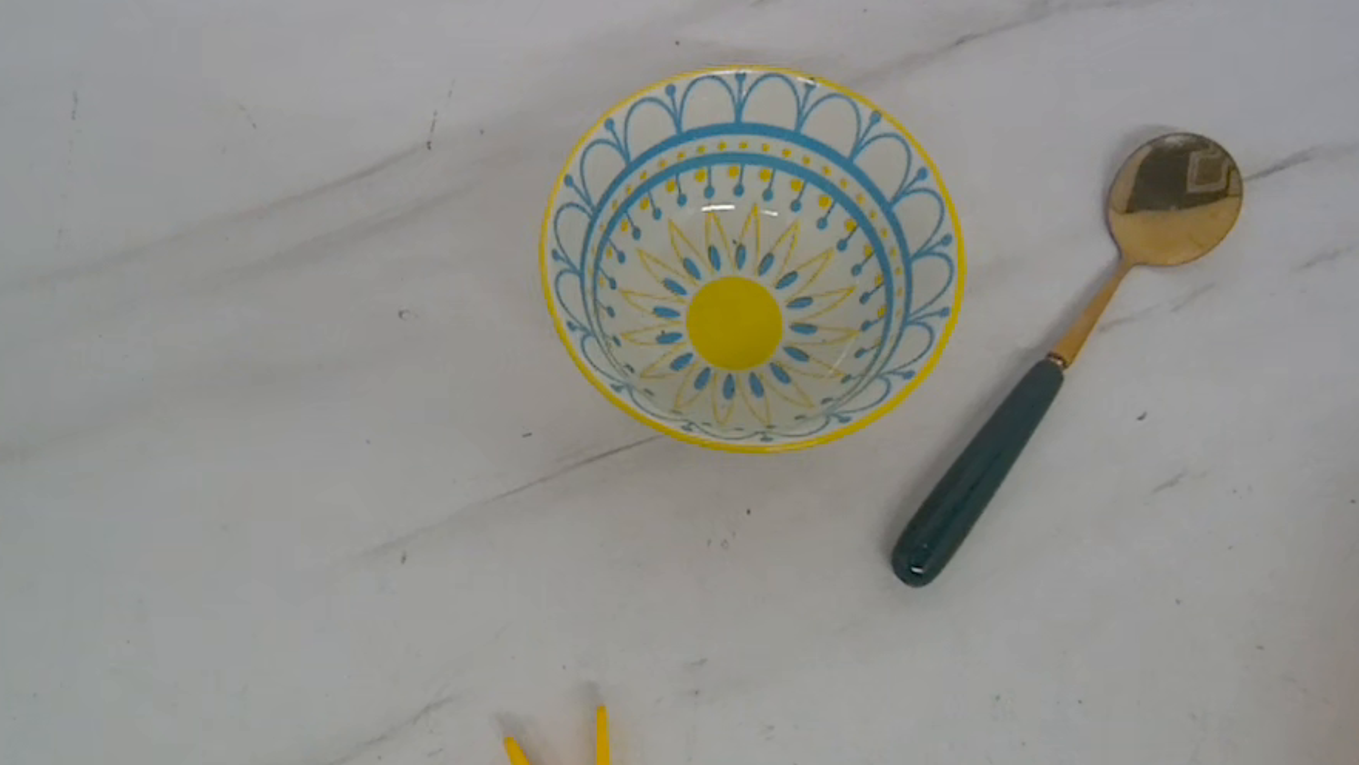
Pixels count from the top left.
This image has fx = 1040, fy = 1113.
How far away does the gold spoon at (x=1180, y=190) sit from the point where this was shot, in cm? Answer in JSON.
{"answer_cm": 34.6}
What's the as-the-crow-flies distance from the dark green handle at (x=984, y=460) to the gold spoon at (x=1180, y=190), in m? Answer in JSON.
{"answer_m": 0.116}
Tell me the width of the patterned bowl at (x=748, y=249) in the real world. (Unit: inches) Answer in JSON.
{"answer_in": 4.7}
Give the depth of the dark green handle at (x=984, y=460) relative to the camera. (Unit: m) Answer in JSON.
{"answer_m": 0.315}
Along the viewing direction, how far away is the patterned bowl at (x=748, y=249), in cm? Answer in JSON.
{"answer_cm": 34.6}
